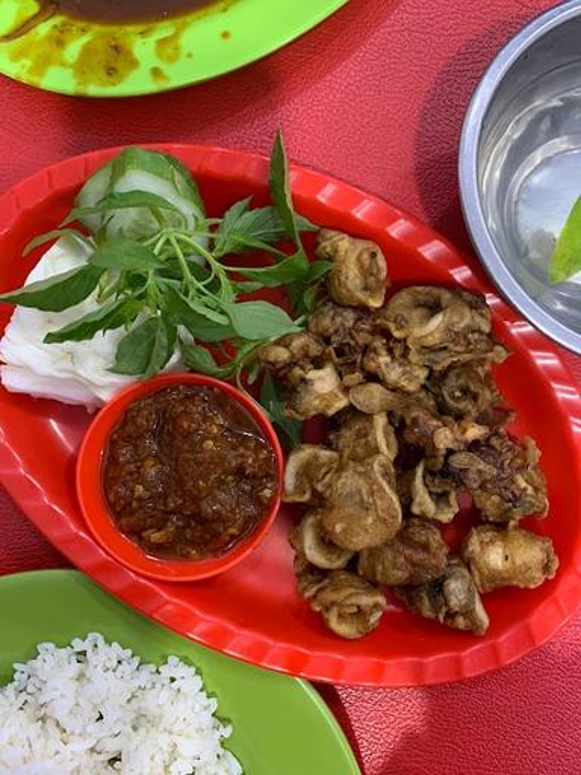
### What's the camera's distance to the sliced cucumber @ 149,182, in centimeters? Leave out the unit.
52.5

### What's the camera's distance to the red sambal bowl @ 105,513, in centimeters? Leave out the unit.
54.0

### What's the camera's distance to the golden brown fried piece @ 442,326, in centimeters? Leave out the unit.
52.5

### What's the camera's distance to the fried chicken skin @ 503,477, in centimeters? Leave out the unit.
53.4

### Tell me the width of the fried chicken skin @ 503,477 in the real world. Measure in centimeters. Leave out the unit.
3.3

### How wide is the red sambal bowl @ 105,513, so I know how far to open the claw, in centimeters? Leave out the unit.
7.8

